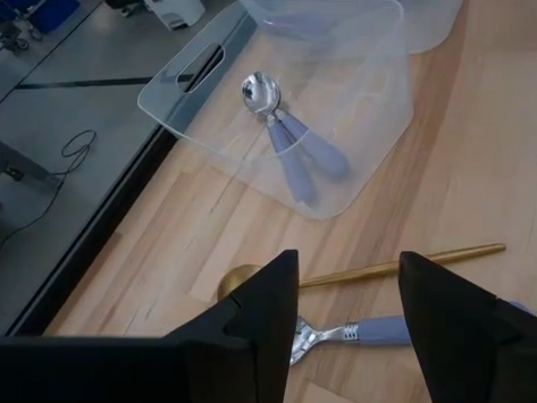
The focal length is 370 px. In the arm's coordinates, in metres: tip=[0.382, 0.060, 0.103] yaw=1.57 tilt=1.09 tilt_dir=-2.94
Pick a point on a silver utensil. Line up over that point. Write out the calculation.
Silver utensil: pixel (342, 333)
Spot straight below the gripper: (419, 372)
Error right in the picture ≈ -0.038 m
Error up in the picture ≈ 0.023 m
Picture right, in the arm's axes = (cos(yaw), sin(yaw)) = (cos(1.57), sin(1.57)) = (0.001, 1.000)
Picture up, in the arm's axes = (-sin(yaw), cos(yaw)) = (-1.000, 0.001)
Move = error right × picture right + error up × picture up = -0.038 × (0.001, 1.000) + 0.023 × (-1.000, 0.001) = (-0.023, -0.038) m
Target = tip + move = (0.382, 0.060) + (-0.023, -0.038) = (0.359, 0.022) m
Length of the move = √((-0.023)² + (-0.038)²) = 0.044 m
Lined up already (within 0.02 m)? 0.044 ≥ 0.02, so no
